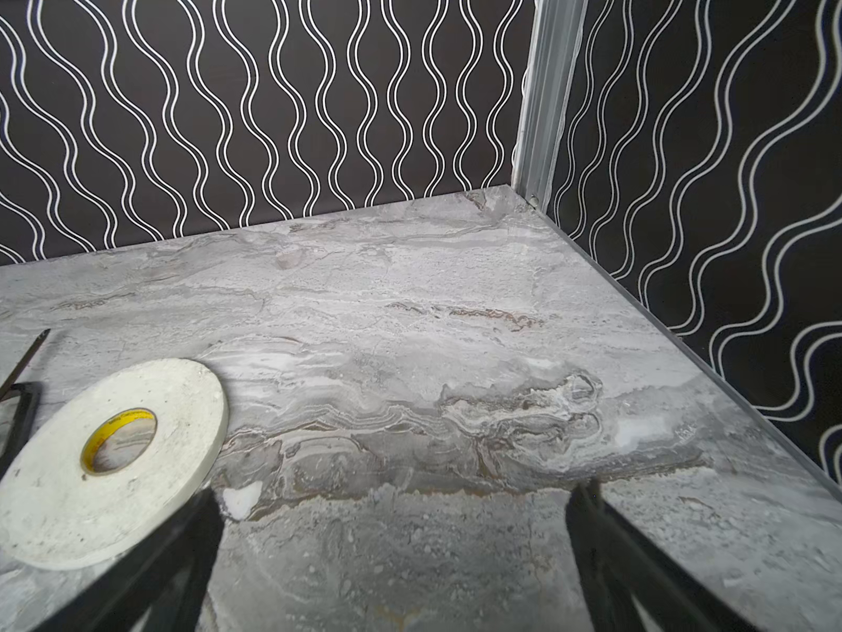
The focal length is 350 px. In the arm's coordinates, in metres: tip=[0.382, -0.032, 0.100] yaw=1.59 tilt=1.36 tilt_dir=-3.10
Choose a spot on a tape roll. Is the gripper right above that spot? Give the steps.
Tape roll: at (69, 514)
Going straight down, the gripper lands at: (405, 610)
Offset right in the picture ≈ -0.172 m
Offset up in the picture ≈ 0.038 m
Picture right, in the arm's axes = (cos(yaw), sin(yaw)) = (cos(1.59), sin(1.59)) = (-0.019, 1.000)
Picture up, in the arm's axes = (-sin(yaw), cos(yaw)) = (-1.000, -0.019)
Move = offset right * picture right + offset up * picture up = -0.172 * (-0.019, 1.000) + 0.038 * (-1.000, -0.019) = (-0.035, -0.173) m
New position = tip + move = (0.382, -0.032) + (-0.035, -0.173) = (0.347, -0.205) m
Length of the move = sqrt((-0.035)^2 + (-0.173)^2) = 0.177 m
Lined up (within 0.02 m)? 0.177 >= 0.02, so no
